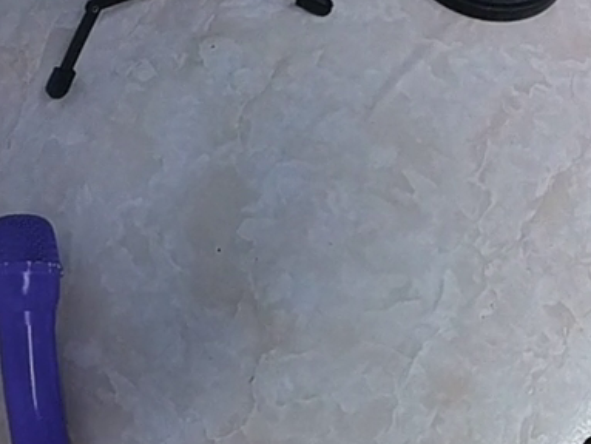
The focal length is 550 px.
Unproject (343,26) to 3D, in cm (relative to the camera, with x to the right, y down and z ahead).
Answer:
(2.9, -12.1, 32.4)

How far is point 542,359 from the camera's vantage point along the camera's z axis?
0.264 m

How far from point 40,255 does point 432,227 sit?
0.216 meters

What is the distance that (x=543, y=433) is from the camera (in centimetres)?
25.5

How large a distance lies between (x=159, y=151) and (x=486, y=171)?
0.629ft

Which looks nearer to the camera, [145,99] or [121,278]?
[121,278]

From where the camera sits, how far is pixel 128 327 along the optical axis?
0.300 metres

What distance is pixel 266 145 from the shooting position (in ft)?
1.026

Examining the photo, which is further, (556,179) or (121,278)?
(121,278)

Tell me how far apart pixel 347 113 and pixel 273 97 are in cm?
4.5

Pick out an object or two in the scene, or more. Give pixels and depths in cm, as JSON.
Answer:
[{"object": "purple microphone", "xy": [28, 353], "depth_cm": 27.0}]

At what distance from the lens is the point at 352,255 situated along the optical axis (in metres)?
0.291

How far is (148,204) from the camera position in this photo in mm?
315

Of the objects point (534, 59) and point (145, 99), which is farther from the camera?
point (145, 99)

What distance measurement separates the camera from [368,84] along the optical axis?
31.3cm

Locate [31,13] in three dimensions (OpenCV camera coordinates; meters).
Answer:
(-0.205, -0.158, 0.366)

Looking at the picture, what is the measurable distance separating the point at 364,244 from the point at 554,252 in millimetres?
106

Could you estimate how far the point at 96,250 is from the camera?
313mm
